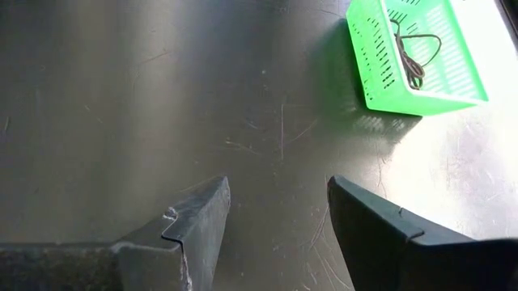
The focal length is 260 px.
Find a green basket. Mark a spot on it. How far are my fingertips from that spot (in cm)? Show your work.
Where the fingertips would meet: at (284, 191), depth ≈ 10.9 cm
Green basket: at (435, 98), depth ≈ 22.4 cm
Ahead = object depth - fingertip depth = 22.4 - 10.9 = 11.5 cm
Right of the fingertips ≈ 14.1 cm
Down from the fingertips ≈ -6.0 cm
Straight-line distance = √(ahead² + right² + down²) = √(11.5² + 14.1² + (-6.0)²) = 19.2 cm
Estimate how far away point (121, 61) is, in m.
0.194
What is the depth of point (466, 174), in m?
0.295
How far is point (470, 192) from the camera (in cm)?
28.8
